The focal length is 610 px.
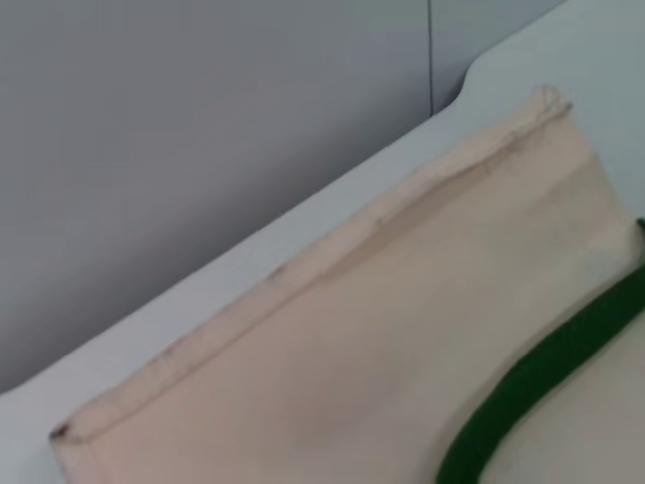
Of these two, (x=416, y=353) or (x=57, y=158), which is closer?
(x=416, y=353)

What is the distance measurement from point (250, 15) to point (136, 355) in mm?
181

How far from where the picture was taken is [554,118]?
26.6cm

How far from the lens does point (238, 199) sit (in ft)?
1.236

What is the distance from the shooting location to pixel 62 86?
10.92 inches

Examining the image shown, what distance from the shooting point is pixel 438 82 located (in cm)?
43.0

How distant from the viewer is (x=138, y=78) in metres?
0.296

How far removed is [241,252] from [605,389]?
19.2 centimetres

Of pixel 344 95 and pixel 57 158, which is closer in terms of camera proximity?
pixel 57 158

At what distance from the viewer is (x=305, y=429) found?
256mm

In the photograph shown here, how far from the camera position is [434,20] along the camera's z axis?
0.397m

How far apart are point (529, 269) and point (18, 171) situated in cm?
23.7

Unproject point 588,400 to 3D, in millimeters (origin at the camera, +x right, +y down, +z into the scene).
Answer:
(112, 64, 256)

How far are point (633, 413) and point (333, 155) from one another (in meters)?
0.232

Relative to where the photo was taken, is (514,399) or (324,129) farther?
(324,129)

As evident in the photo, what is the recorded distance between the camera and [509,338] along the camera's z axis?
0.269m

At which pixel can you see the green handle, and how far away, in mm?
[535, 382], 258 mm

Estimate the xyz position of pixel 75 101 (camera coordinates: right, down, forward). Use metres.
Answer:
(-0.110, -0.066, 0.284)
